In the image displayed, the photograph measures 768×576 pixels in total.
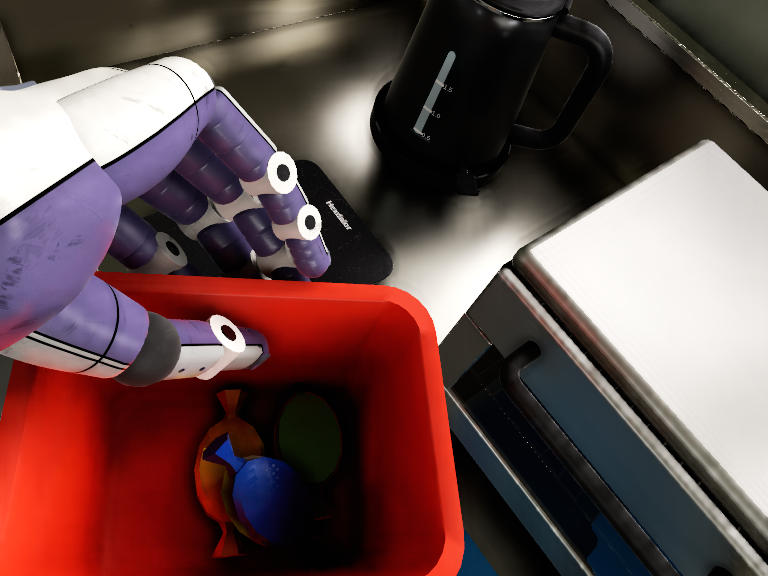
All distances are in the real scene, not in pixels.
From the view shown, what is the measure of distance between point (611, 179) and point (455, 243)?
0.909ft

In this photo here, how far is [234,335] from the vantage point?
0.667ft

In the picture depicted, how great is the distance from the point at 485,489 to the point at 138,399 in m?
0.35

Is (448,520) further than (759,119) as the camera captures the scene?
No

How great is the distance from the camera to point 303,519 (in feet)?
0.77

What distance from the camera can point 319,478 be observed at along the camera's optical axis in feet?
0.81

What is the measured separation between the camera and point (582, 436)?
1.172ft

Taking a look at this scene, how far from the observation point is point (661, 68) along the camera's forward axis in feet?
2.20

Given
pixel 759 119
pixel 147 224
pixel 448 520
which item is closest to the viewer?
pixel 448 520

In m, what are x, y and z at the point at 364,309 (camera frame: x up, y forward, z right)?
(-0.008, 0.219, -0.007)

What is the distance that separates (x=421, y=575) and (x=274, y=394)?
0.12m

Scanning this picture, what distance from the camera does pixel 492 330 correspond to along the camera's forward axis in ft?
1.26

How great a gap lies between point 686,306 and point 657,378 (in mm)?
63

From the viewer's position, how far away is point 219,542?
232mm

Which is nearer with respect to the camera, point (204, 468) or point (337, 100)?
point (204, 468)

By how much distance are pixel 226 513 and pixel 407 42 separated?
29.03 inches

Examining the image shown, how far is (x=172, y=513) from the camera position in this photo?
0.24 metres

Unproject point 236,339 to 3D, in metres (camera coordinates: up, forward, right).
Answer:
(-0.018, 0.204, -0.053)

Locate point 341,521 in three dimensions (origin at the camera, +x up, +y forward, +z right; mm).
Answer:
(-106, 258, -19)

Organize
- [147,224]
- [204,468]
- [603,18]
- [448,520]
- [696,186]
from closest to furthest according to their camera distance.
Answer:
[448,520]
[147,224]
[204,468]
[696,186]
[603,18]

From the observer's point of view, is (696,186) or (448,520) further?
(696,186)

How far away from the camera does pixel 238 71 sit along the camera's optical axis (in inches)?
27.45

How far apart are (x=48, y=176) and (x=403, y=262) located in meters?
0.53
